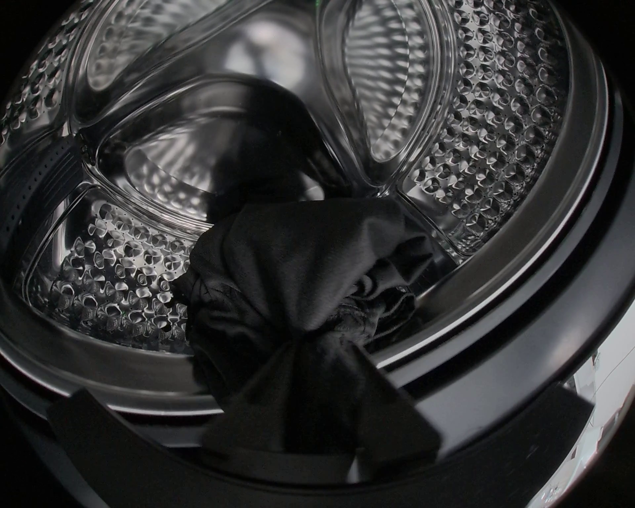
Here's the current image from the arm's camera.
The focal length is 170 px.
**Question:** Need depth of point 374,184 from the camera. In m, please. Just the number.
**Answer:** 0.258

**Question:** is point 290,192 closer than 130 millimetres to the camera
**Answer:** Nope

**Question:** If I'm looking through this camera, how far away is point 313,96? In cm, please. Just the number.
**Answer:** 13.6

